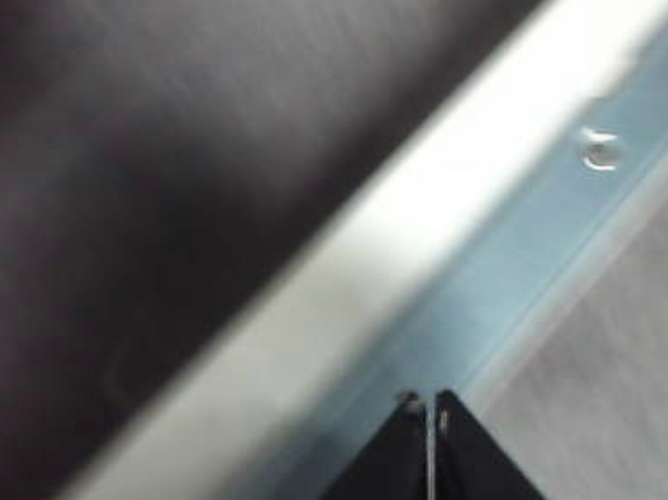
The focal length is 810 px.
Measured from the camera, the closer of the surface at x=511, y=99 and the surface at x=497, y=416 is the surface at x=511, y=99.
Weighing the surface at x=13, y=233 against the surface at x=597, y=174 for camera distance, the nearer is the surface at x=597, y=174.
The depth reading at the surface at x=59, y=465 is 17.8 centimetres.
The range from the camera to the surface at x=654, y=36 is 15.9 centimetres.
